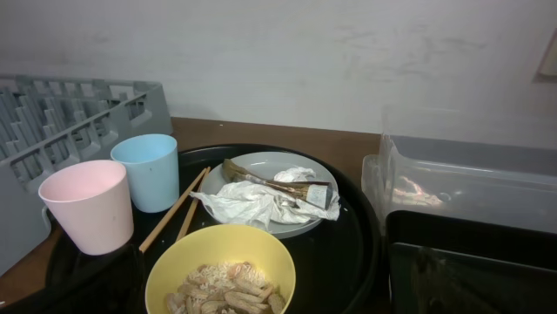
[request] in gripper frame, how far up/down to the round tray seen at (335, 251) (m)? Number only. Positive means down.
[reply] 0.155
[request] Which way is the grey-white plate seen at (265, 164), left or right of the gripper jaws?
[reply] left
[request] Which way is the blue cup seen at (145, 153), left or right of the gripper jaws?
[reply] left
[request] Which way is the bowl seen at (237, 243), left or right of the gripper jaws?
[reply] left
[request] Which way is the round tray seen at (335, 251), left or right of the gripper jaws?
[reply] right
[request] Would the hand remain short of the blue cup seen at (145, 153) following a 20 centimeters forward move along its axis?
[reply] Yes
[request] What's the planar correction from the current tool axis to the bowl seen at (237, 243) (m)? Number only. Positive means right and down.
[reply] (-0.041, 0.130)
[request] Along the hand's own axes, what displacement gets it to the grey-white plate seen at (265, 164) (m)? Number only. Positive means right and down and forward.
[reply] (-0.019, 0.135, 0.348)
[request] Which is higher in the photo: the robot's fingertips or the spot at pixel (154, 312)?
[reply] The robot's fingertips
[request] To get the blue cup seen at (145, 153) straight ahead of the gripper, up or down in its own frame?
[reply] down
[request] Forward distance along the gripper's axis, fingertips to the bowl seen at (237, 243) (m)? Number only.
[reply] 0.154
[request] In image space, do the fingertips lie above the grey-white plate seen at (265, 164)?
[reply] No
